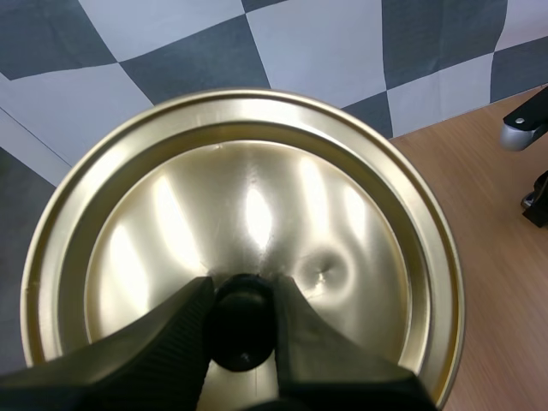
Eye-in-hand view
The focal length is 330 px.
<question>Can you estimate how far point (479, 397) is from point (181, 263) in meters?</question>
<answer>0.343</answer>
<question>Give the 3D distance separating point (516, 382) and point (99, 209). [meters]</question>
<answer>0.400</answer>
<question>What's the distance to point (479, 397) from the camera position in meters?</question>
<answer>0.326</answer>
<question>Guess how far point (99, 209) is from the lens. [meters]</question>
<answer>0.146</answer>
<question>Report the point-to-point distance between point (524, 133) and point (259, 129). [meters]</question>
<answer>0.218</answer>
